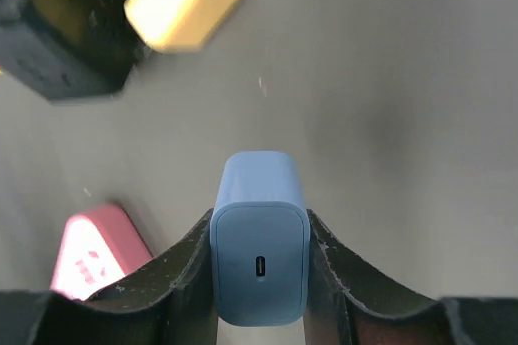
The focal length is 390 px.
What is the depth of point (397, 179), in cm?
18.5
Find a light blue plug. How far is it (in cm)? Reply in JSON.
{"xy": [260, 234], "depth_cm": 10.8}
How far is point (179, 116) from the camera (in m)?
0.233
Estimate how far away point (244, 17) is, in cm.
19.9
